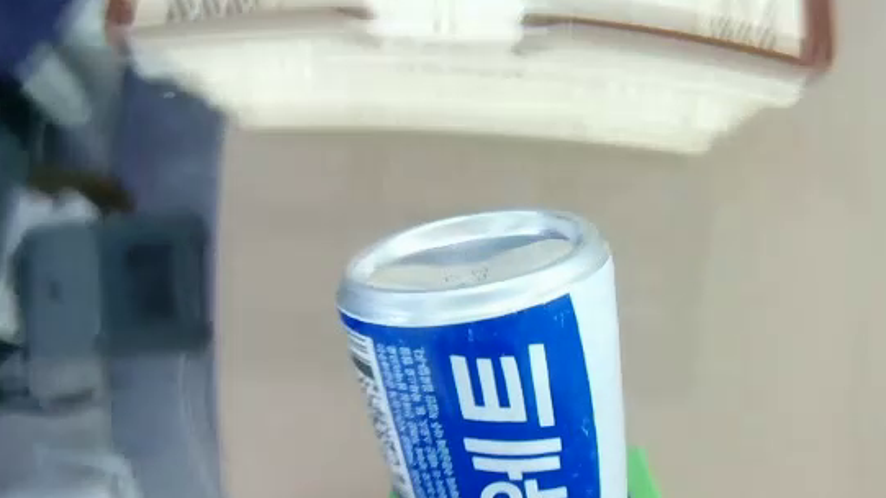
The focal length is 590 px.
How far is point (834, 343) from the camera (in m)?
0.476
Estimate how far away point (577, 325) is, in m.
0.098
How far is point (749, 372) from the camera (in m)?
0.478
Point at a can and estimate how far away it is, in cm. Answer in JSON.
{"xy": [480, 316], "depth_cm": 9.5}
